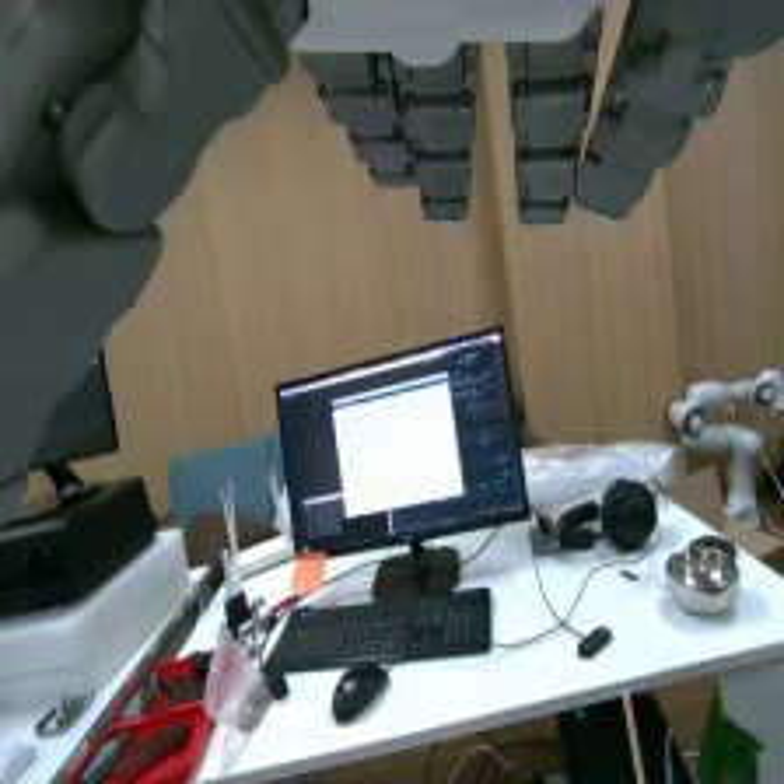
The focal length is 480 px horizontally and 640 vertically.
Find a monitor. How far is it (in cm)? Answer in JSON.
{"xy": [411, 446], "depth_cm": 108.6}
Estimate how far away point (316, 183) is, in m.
2.747
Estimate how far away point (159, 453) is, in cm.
297.6
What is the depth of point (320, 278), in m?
2.805
